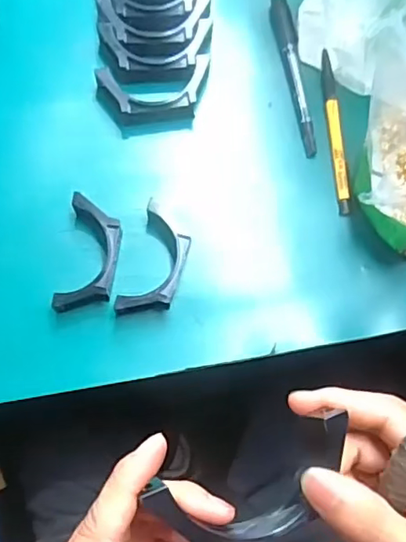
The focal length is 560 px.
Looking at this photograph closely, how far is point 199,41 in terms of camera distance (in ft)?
1.644

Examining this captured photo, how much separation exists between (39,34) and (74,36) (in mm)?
29

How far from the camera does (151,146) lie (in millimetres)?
503

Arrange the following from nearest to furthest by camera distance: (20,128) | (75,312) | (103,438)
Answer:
1. (75,312)
2. (20,128)
3. (103,438)

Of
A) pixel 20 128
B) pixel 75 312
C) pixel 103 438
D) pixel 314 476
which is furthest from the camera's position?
pixel 103 438

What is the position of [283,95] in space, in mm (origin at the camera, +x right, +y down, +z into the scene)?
(67, -140, 511)

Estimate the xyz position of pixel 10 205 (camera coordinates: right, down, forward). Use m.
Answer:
(-0.157, -0.049, 0.475)

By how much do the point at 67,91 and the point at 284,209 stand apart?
8.21 inches

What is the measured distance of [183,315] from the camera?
0.459m

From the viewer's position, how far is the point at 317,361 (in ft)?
3.258

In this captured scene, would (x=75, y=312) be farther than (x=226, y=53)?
No

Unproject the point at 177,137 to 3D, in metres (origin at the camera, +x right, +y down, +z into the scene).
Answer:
(-0.022, -0.107, 0.509)

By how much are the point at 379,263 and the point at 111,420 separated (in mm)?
628

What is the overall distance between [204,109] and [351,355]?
60.5cm

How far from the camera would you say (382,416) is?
23.6 cm

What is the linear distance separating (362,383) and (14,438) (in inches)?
23.82

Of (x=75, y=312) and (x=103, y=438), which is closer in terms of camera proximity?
(x=75, y=312)

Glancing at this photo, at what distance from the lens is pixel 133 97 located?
0.486m

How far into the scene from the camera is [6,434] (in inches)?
33.93

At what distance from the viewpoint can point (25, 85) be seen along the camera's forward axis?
514 millimetres

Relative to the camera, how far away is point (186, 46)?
0.500m

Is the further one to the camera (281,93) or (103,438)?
(103,438)

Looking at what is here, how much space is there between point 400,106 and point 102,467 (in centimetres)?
72.4
